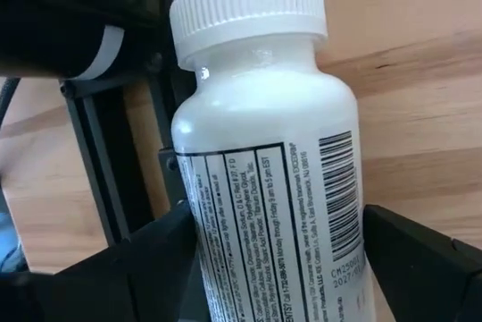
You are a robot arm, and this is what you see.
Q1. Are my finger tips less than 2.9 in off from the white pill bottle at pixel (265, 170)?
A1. yep

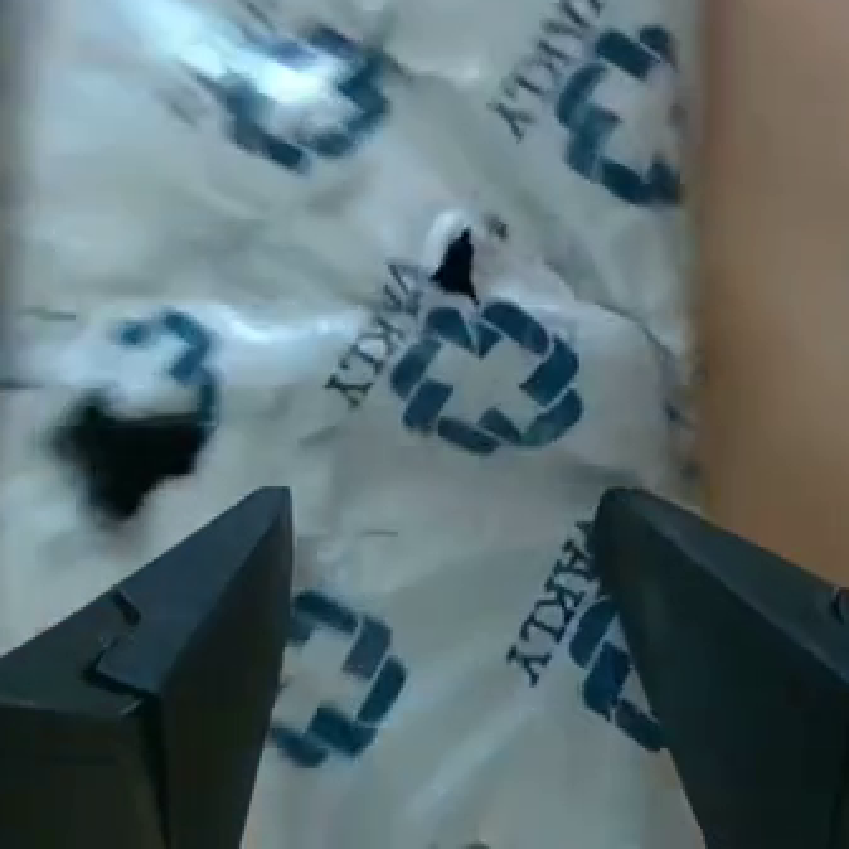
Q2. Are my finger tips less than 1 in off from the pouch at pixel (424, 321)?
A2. nope

